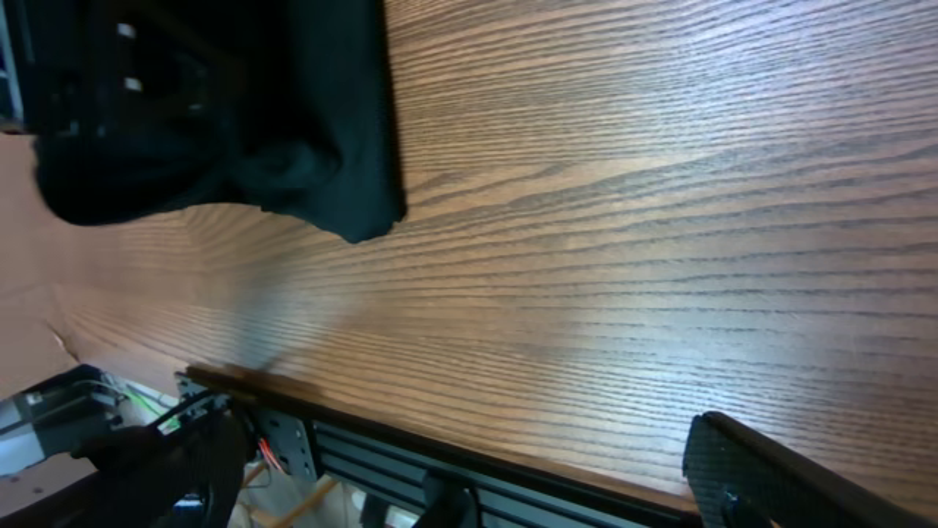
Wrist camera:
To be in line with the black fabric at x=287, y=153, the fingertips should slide 0.122 m to the left.
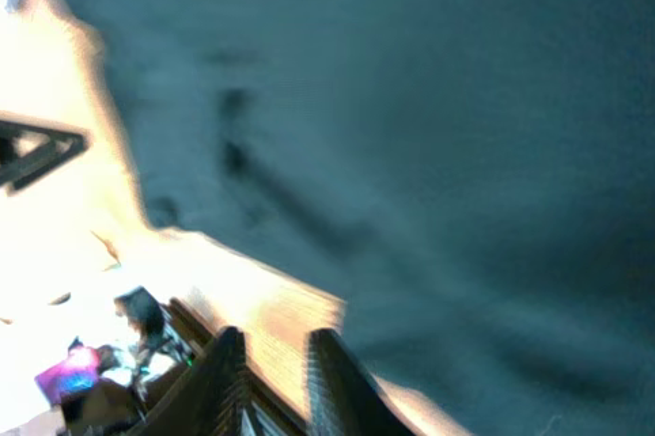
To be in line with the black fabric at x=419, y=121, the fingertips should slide 0.043 m to the right.
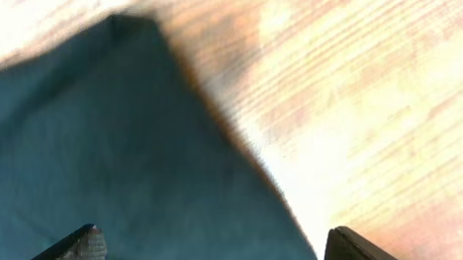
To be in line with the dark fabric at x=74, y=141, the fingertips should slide 0.076 m to the left.
